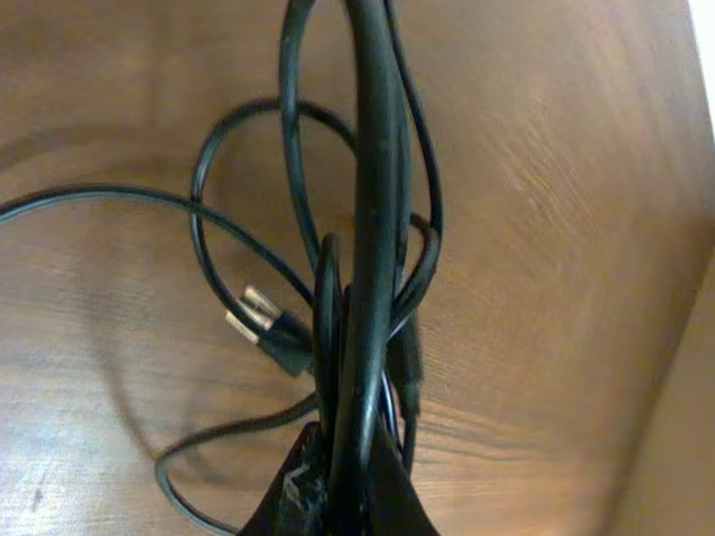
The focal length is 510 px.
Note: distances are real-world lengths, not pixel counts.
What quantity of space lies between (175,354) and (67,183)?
6.3 cm

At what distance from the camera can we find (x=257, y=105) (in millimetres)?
163

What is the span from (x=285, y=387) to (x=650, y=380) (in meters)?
0.66

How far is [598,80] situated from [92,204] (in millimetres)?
323

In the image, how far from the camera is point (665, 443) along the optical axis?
781 mm

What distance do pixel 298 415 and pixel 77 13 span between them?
155 millimetres

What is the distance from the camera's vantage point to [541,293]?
356 millimetres

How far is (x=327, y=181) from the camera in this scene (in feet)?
0.63

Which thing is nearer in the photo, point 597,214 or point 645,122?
point 597,214

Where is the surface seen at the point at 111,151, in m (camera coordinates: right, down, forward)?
(-0.066, -0.031, 0.135)

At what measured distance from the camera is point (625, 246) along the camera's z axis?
1.515 ft

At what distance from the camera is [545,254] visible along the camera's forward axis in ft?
1.14

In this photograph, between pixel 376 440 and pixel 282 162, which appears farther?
pixel 282 162

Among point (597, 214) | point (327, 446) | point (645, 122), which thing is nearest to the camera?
point (327, 446)

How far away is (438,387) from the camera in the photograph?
289 millimetres

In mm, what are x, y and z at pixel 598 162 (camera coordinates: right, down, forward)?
(176, -77, 369)

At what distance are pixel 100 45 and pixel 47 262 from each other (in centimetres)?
5.7

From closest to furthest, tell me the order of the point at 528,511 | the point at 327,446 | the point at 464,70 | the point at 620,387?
the point at 327,446
the point at 464,70
the point at 528,511
the point at 620,387

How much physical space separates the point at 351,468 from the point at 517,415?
1.142ft

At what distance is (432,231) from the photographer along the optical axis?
23.8 centimetres

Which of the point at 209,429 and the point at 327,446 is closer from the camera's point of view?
the point at 327,446

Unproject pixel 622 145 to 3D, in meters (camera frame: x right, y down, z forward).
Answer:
(0.207, -0.095, 0.394)

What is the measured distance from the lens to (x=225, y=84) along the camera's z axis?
153mm
